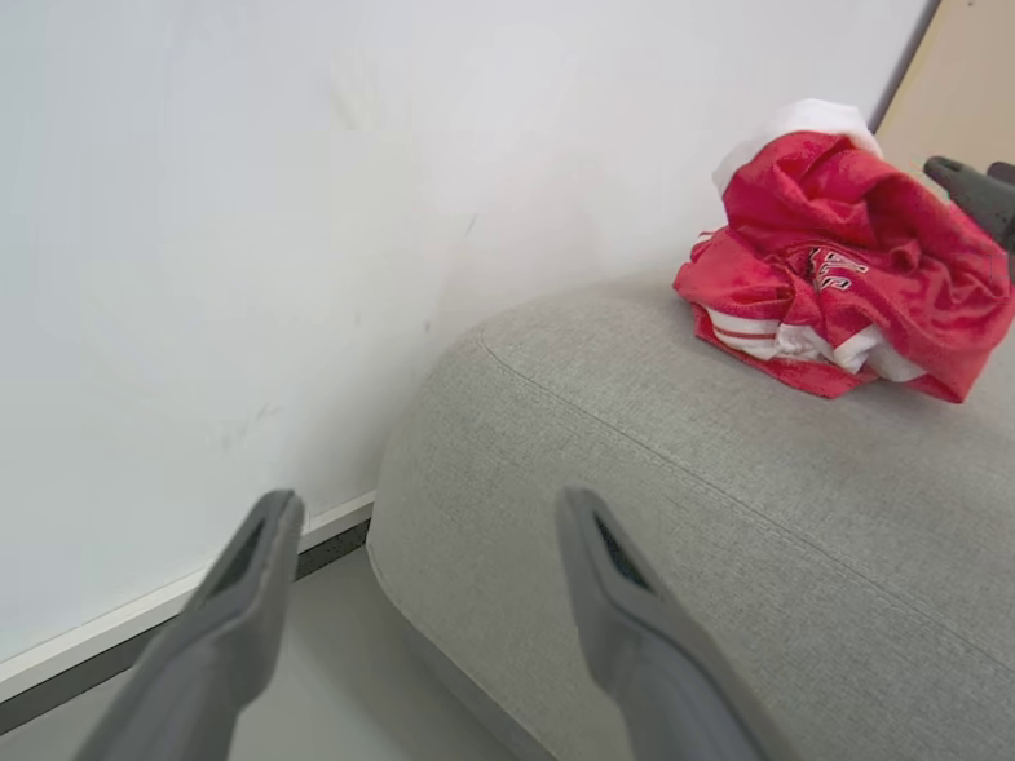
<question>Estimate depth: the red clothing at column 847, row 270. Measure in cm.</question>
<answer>36.4 cm</answer>
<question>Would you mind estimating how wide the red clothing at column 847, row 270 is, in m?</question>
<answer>0.189 m</answer>
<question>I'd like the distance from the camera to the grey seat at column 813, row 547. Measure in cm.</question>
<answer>30.6 cm</answer>
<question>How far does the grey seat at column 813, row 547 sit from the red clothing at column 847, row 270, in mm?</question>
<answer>173 mm</answer>
